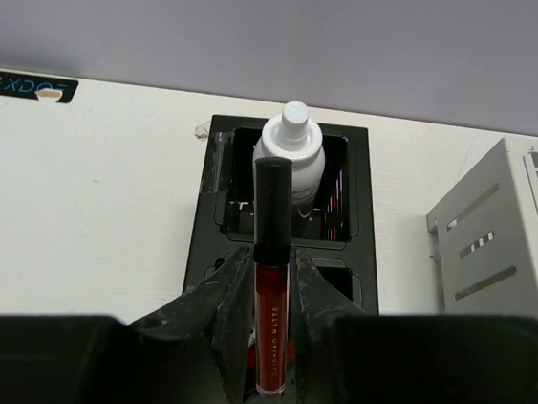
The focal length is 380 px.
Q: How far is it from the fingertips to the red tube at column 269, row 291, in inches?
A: 0.7 in
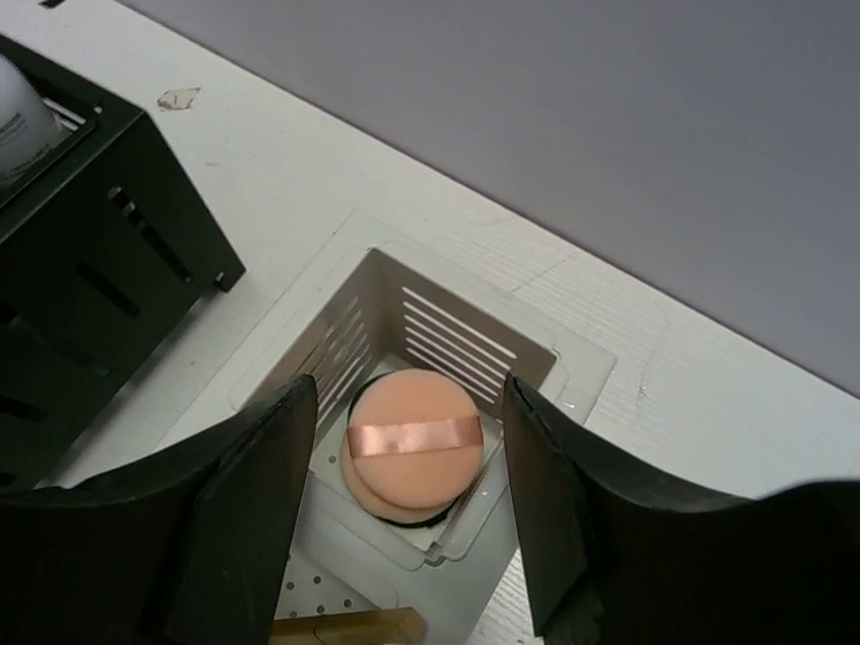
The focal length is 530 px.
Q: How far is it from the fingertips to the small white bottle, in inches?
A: 7.6 in
